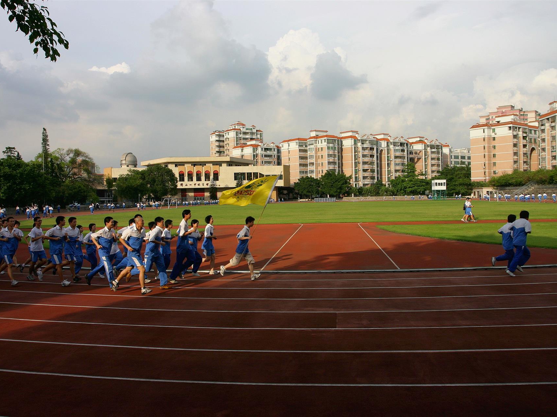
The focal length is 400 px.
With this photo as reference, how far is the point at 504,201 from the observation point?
5922 cm

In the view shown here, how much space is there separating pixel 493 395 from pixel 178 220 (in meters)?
33.9

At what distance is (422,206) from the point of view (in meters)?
52.0

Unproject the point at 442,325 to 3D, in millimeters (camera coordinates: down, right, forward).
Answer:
(1954, 2727, 6650)

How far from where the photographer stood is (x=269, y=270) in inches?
468

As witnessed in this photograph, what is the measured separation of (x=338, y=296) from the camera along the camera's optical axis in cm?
871

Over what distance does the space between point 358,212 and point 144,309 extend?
34.8 meters

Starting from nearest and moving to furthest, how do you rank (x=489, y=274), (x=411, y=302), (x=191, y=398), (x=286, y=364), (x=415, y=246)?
(x=191, y=398)
(x=286, y=364)
(x=411, y=302)
(x=489, y=274)
(x=415, y=246)

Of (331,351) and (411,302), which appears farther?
(411,302)

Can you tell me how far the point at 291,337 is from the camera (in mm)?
6288

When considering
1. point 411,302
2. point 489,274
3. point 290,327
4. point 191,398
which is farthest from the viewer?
point 489,274

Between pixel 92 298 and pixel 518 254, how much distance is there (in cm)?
1032

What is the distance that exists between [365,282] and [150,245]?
5341 millimetres

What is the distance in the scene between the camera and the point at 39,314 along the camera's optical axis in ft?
25.8

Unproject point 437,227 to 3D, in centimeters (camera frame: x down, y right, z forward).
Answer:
(110, 897, 2259)

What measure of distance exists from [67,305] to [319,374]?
6.14m

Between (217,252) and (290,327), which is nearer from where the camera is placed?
(290,327)

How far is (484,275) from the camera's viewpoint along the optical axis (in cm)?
1044

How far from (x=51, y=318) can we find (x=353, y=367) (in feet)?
19.0

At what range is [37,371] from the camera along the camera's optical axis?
5246 millimetres

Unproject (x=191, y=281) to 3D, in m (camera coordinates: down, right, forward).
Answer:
(1.96, -2.33, 10.74)

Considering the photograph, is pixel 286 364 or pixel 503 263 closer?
pixel 286 364

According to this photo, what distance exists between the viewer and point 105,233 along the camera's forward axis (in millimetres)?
10164
